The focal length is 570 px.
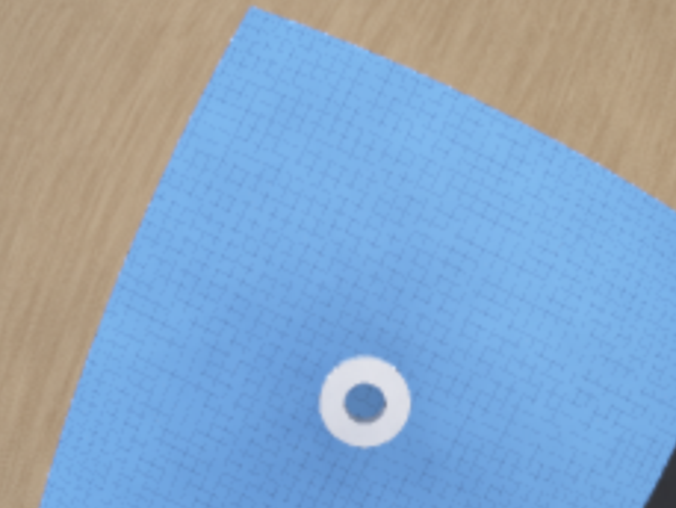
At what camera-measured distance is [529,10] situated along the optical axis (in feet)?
4.287

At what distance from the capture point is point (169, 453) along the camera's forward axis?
43.0 centimetres

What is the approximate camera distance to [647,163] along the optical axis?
1280 mm

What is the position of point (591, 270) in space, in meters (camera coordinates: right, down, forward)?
(0.208, 0.010, 0.431)

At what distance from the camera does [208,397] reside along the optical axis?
0.432 meters

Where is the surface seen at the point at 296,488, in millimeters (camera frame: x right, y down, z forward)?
(-34, 188, 427)

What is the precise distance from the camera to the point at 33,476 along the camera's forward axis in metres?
1.271

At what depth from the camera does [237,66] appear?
0.446 metres

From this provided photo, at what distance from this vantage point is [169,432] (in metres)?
0.431

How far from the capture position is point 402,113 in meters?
0.440

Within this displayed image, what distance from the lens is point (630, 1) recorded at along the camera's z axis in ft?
4.279
